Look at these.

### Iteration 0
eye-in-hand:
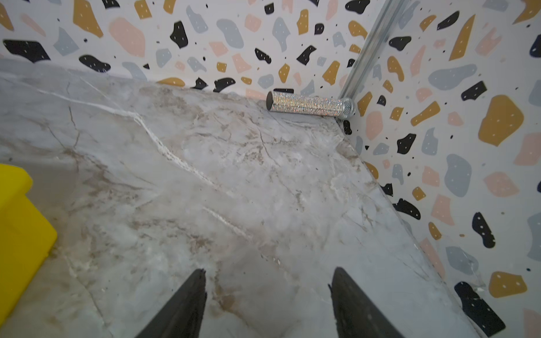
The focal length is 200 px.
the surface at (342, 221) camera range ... 11 inches
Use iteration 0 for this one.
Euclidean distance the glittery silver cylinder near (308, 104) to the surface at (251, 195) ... 10 inches
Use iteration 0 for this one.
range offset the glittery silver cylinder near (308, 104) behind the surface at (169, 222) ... 9 inches

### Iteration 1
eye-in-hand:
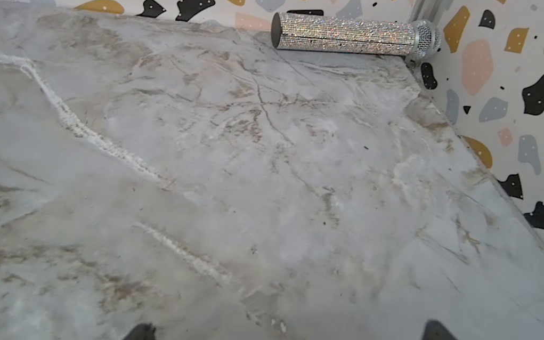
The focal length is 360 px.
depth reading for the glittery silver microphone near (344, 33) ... 16 inches
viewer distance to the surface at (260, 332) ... 8 inches
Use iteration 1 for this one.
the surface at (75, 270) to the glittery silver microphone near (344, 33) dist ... 14 inches
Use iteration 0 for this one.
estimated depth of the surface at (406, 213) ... 15 inches
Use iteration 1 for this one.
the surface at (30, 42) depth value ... 13 inches
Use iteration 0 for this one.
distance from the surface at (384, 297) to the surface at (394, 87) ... 15 inches
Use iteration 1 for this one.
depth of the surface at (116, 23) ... 15 inches
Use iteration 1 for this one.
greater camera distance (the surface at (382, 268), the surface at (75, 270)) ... the surface at (382, 268)
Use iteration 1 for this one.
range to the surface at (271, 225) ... 10 inches
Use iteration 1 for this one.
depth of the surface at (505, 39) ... 15 inches
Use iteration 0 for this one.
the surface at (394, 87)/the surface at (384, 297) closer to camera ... the surface at (384, 297)
